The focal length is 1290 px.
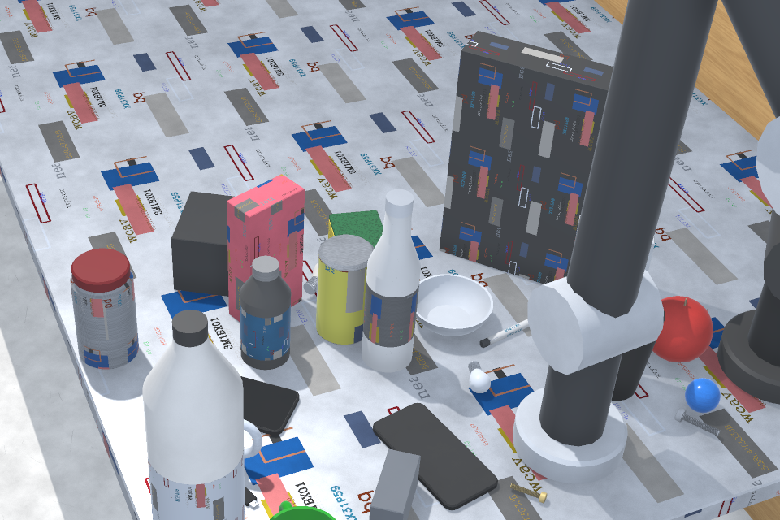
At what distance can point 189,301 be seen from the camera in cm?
158.5

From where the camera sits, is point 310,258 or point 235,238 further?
point 310,258

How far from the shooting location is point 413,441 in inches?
55.67

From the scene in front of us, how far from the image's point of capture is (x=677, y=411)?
1.468 m

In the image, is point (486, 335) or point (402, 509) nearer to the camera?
point (402, 509)

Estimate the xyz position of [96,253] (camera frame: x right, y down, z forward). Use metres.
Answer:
(-0.327, -0.007, 1.438)

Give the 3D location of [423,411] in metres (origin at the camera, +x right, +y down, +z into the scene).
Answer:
(0.038, 0.170, 1.451)

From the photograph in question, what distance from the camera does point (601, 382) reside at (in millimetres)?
1331

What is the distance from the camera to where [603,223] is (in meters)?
1.204

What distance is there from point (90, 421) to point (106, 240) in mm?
690

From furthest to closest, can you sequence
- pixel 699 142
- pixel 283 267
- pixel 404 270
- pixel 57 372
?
pixel 57 372 > pixel 699 142 > pixel 283 267 > pixel 404 270

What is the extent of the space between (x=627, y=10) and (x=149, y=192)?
0.854 meters

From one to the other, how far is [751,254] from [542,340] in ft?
1.739

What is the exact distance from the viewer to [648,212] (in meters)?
1.192

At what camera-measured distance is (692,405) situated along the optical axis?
1473mm

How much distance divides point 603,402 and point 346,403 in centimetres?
29.4

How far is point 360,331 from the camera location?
1530 millimetres
